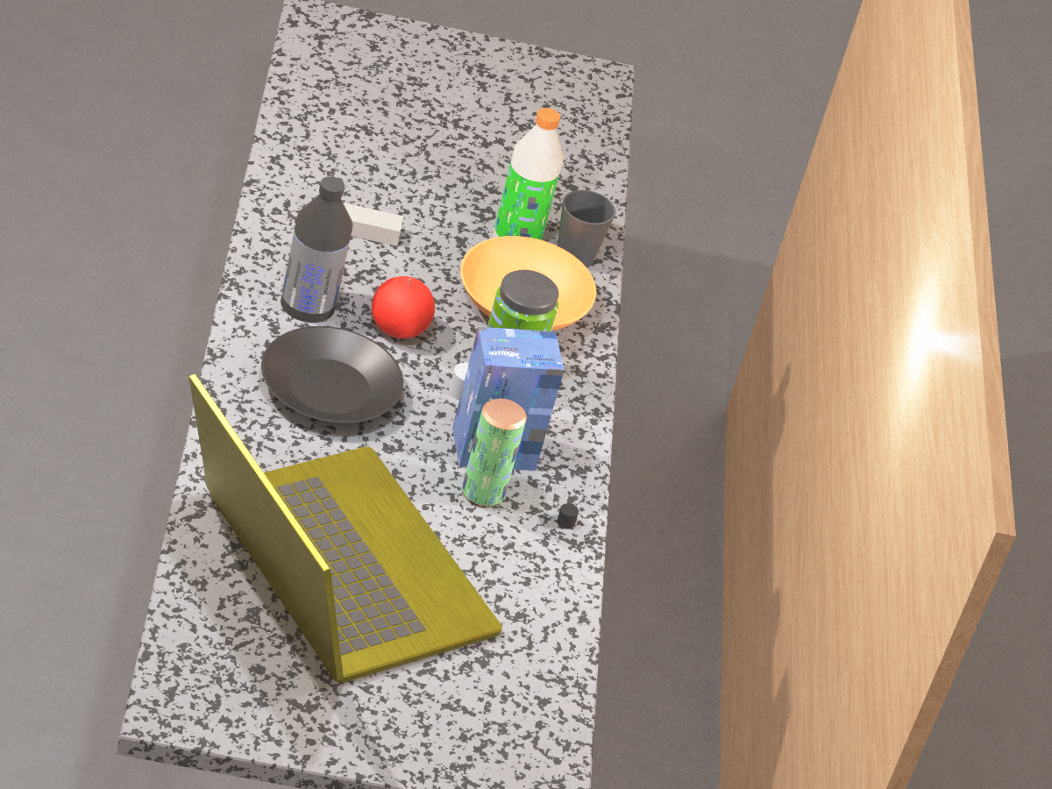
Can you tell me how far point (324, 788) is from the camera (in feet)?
10.666

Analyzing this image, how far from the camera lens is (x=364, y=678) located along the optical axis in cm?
335.3

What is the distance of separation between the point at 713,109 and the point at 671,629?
132.7cm

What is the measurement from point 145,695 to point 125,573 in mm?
998

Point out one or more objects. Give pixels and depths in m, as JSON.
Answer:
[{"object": "bowl", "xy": [528, 255], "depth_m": 3.938}, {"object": "bottle", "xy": [531, 180], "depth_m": 3.892}]

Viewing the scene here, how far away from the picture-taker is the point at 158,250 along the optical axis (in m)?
4.794

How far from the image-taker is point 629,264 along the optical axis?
5015 mm

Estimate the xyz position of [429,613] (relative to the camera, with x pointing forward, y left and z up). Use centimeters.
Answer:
(343.3, 11.1, -25.0)

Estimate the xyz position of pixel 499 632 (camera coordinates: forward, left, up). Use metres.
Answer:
(3.439, 0.031, -0.272)

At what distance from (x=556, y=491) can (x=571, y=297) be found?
35.7cm

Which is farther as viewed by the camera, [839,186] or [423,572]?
[839,186]

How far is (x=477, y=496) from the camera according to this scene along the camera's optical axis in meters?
3.588

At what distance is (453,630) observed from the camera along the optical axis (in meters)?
3.420

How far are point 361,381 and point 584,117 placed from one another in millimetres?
702

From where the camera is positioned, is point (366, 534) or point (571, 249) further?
point (571, 249)

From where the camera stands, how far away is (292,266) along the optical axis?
3748mm

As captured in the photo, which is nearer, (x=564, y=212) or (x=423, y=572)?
(x=423, y=572)

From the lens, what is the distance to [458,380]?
3.718m
